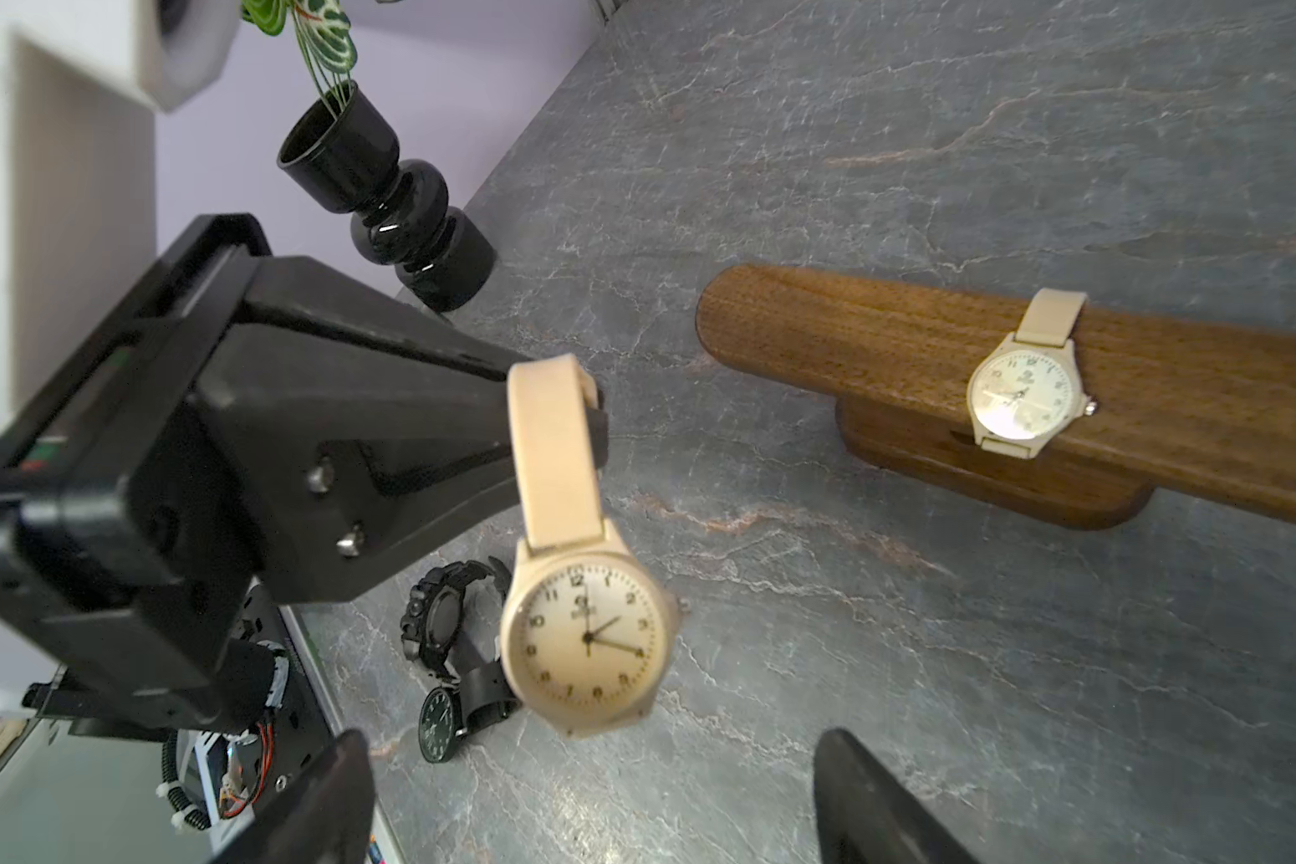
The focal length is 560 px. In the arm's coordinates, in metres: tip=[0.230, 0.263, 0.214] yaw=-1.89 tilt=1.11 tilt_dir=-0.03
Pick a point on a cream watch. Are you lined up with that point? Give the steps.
Cream watch: at (592, 618)
Going straight down, the gripper lands at: (822, 810)
Gap right in the picture ≈ 0.004 m
Gap up in the picture ≈ 0.021 m
Picture right, in the arm's axes = (cos(yaw), sin(yaw)) = (cos(-1.89), sin(-1.89)) = (-0.314, -0.949)
Picture up, in the arm's axes = (-sin(yaw), cos(yaw)) = (0.949, -0.314)
Move = gap right * picture right + gap up * picture up = 0.004 * (-0.314, -0.949) + 0.021 * (0.949, -0.314) = (0.019, -0.010) m
Goal = tip + move = (0.230, 0.263) + (0.019, -0.010) = (0.249, 0.253) m
Distance to move = sqrt(0.019^2 + (-0.010)^2) = 0.021 m
Lined up (within 0.02 m)? 0.021 >= 0.02, so no
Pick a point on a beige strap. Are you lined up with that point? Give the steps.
Beige strap: at (547, 388)
Going straight down, the gripper lands at: (822, 810)
Gap right in the picture ≈ 0.003 m
Gap up in the picture ≈ 0.059 m
Picture right, in the arm's axes = (cos(yaw), sin(yaw)) = (cos(-1.89), sin(-1.89)) = (-0.314, -0.949)
Picture up, in the arm's axes = (-sin(yaw), cos(yaw)) = (0.949, -0.314)
Move = gap right * picture right + gap up * picture up = 0.003 * (-0.314, -0.949) + 0.059 * (0.949, -0.314) = (0.055, -0.021) m
Goal = tip + move = (0.230, 0.263) + (0.055, -0.021) = (0.285, 0.242) m
Distance to move = sqrt(0.055^2 + (-0.021)^2) = 0.059 m
Lined up (within 0.02 m)? 0.059 >= 0.02, so no
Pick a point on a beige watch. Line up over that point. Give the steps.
Beige watch: at (1027, 395)
Going straight down, the gripper lands at: (822, 810)
Gap right in the picture ≈ 0.107 m
Gap up in the picture ≈ 0.111 m
Picture right, in the arm's axes = (cos(yaw), sin(yaw)) = (cos(-1.89), sin(-1.89)) = (-0.314, -0.949)
Picture up, in the arm's axes = (-sin(yaw), cos(yaw)) = (0.949, -0.314)
Move = gap right * picture right + gap up * picture up = 0.107 * (-0.314, -0.949) + 0.111 * (0.949, -0.314) = (0.072, -0.136) m
Goal = tip + move = (0.230, 0.263) + (0.072, -0.136) = (0.302, 0.127) m
Distance to move = sqrt(0.072^2 + (-0.136)^2) = 0.154 m
Lined up before the move (within 0.02 m)? 0.154 >= 0.02, so no
